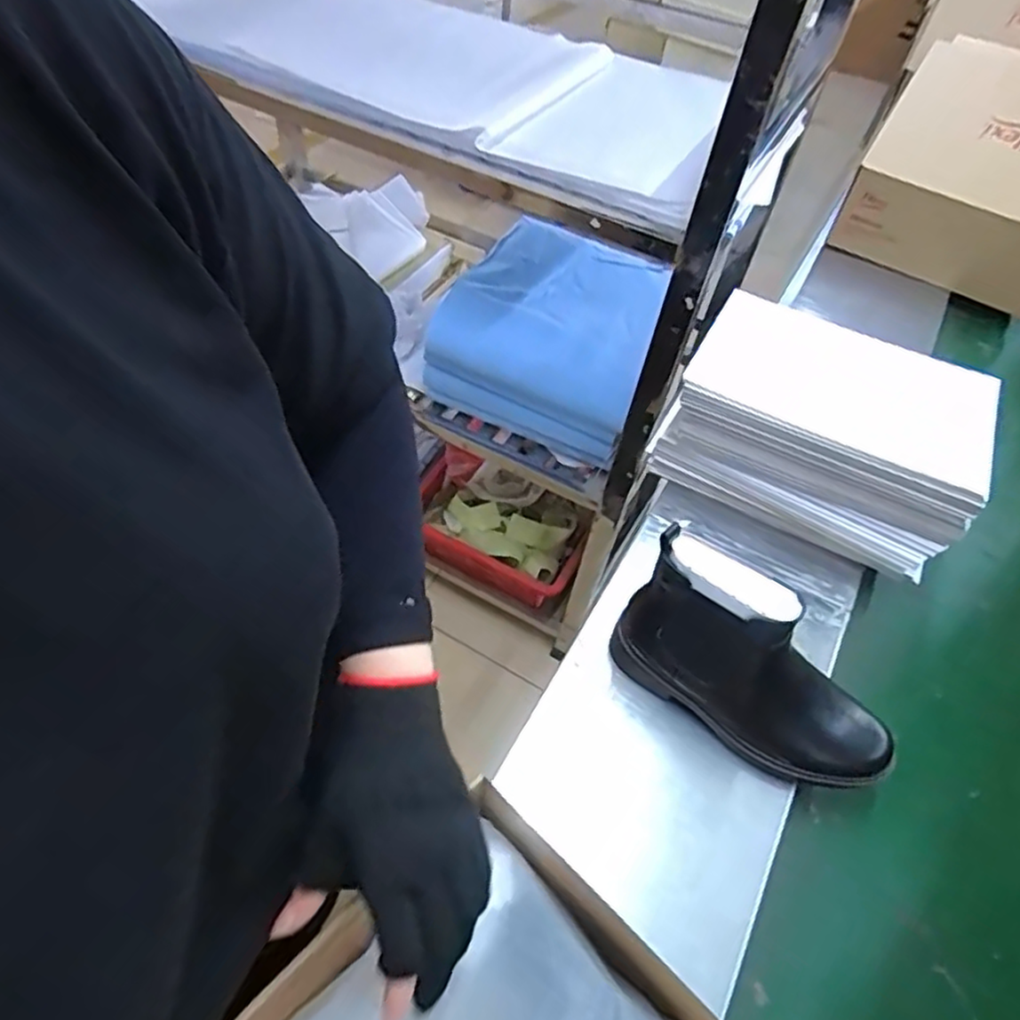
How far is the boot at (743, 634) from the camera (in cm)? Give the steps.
Opposite edges: (639, 587), (890, 765)
Physical size ≈ 26.0 cm
Apparent size = sqrt((890 - 639)^2 + (765 - 587)^2) = 308 px
Focal length ≈ 670 px
Distance from the camera = focal length * physical size / apparent size = 670 * 26.0 / 308 = 56.6 cm
